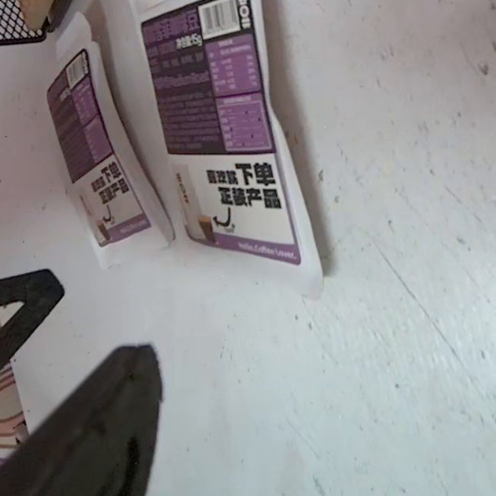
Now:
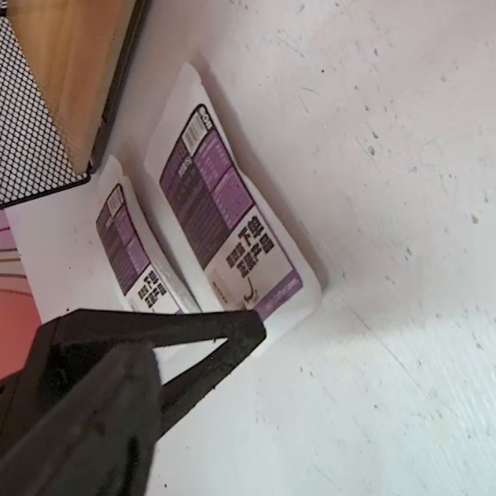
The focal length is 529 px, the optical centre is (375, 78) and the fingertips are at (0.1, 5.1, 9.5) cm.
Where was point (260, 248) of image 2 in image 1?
[261, 197]
